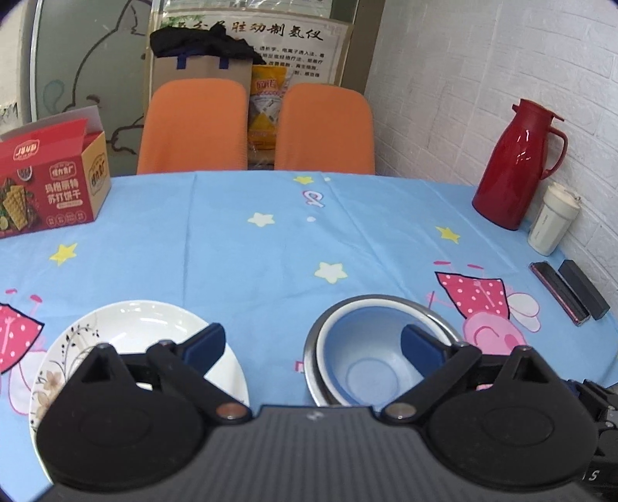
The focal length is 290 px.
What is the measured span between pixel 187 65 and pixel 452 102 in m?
0.994

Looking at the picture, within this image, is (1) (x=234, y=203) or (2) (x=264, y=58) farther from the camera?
(2) (x=264, y=58)

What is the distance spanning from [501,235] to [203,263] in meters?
0.557

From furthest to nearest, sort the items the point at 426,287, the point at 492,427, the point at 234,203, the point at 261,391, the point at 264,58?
the point at 264,58 > the point at 234,203 > the point at 426,287 > the point at 261,391 > the point at 492,427

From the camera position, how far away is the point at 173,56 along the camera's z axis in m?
0.824

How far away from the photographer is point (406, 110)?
3.299ft

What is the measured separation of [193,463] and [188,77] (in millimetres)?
1245

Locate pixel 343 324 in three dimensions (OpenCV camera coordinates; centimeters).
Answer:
(2.0, 5.6, 23.3)

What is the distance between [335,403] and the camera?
0.171m

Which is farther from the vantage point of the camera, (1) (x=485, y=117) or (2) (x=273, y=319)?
(1) (x=485, y=117)

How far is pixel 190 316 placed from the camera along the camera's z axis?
0.198m

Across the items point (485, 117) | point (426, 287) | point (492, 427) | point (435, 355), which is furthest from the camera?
point (485, 117)

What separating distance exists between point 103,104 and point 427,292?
1.596 metres

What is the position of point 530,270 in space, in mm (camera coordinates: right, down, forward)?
(393, 25, 431)

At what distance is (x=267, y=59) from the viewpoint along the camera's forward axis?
1.099 metres

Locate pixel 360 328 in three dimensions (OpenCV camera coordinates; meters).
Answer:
(0.036, 0.063, 0.245)

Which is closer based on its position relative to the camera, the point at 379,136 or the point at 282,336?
the point at 282,336

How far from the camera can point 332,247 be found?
37.8 cm

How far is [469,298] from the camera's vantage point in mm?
342

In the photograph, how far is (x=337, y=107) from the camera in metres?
0.934

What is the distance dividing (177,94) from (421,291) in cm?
90.4

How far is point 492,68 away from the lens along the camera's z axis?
1.891ft

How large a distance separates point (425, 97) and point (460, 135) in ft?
0.812
